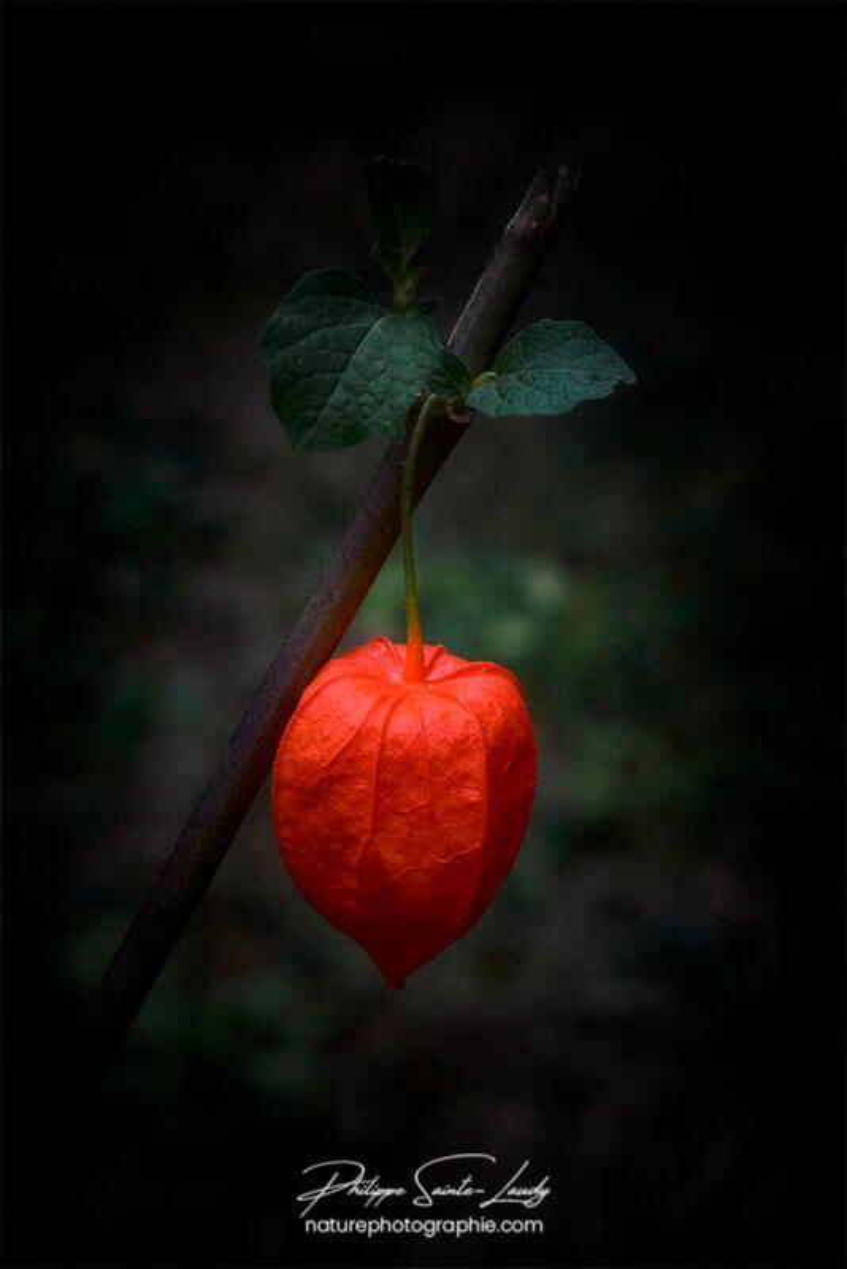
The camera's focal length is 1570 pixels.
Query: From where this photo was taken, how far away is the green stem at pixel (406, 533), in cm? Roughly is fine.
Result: 25 cm
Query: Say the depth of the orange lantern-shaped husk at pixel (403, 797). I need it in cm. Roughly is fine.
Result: 25 cm
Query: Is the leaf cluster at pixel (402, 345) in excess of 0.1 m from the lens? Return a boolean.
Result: true
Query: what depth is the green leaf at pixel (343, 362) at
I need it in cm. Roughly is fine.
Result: 24 cm
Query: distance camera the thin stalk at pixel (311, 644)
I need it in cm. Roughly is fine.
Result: 26 cm
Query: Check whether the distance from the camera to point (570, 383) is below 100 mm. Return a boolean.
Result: false
